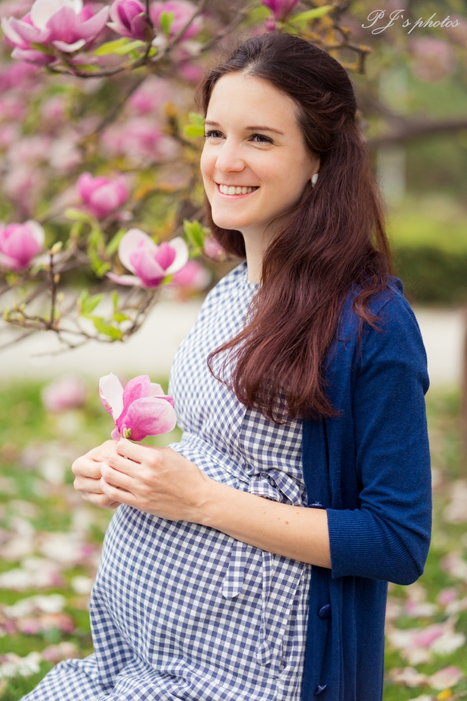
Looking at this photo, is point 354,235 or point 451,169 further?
point 451,169

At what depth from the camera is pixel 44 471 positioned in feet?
13.6

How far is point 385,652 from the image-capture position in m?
2.38

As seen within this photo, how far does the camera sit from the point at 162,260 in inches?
67.3

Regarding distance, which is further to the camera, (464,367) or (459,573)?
(464,367)

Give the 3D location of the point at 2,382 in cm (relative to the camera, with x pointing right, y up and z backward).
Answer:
(-189, -26, -611)

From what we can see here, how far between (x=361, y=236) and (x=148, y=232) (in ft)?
4.13

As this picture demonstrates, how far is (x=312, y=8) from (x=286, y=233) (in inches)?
45.3

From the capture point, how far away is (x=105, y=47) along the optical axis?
69.7 inches

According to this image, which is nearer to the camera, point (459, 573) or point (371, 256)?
point (371, 256)

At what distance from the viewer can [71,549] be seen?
3.16 metres

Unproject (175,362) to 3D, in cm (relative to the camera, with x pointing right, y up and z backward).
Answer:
(-13, -3, -168)

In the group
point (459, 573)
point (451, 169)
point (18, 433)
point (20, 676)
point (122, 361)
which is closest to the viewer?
point (20, 676)

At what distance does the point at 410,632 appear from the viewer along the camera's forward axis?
2.52 metres

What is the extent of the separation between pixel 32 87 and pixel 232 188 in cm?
257

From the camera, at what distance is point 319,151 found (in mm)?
1485

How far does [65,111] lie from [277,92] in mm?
1695

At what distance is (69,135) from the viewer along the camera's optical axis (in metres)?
3.61

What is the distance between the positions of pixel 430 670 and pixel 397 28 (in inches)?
118

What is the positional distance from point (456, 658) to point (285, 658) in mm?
1110

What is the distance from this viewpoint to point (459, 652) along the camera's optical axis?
7.53 feet

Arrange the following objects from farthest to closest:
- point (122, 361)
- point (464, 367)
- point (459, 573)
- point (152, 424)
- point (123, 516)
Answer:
point (122, 361), point (464, 367), point (459, 573), point (123, 516), point (152, 424)

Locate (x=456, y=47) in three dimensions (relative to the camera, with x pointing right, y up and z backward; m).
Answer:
(1.10, 1.50, -3.69)
